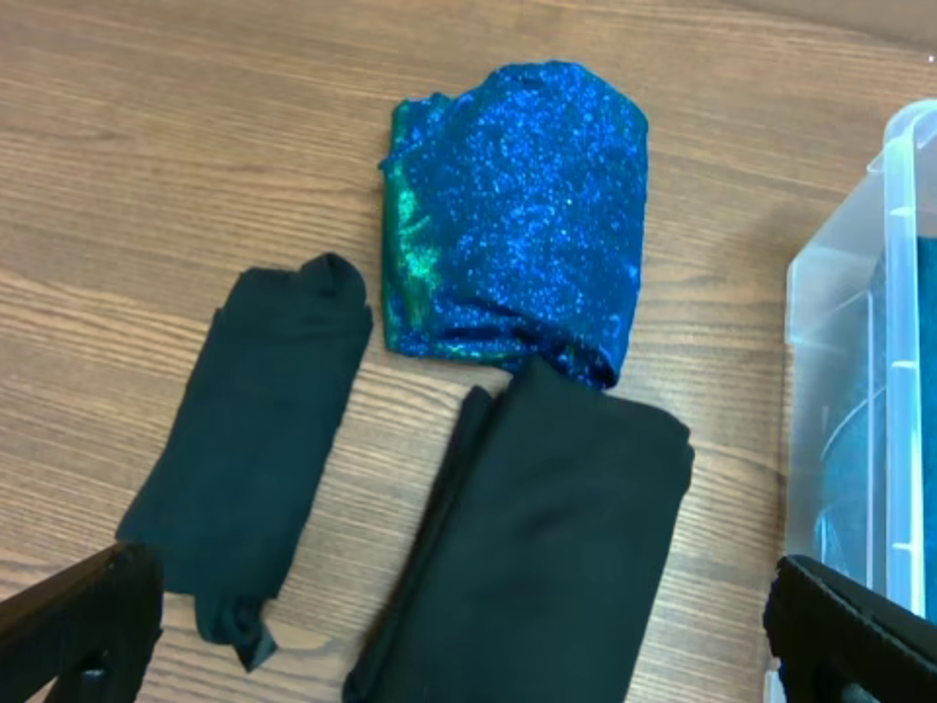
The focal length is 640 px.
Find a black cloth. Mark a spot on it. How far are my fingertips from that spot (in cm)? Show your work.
Where the fingertips would meet: pixel (456, 577), depth ~ 9.5 cm
Black cloth: pixel (223, 500), depth ~ 35.2 cm
Ahead = object depth - fingertip depth = 35.2 - 9.5 = 25.7 cm
Right of the fingertips ~ -13.2 cm
Down from the fingertips ~ 4.8 cm
Straight-line distance = sqrt(ahead**2 + right**2 + down**2) = sqrt(25.7**2 + (-13.2)**2 + 4.8**2) = 29.3 cm
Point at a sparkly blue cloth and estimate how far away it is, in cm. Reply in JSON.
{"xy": [514, 166], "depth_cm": 37.6}
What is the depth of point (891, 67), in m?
0.51
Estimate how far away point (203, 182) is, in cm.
44.7
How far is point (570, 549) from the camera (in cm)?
32.8
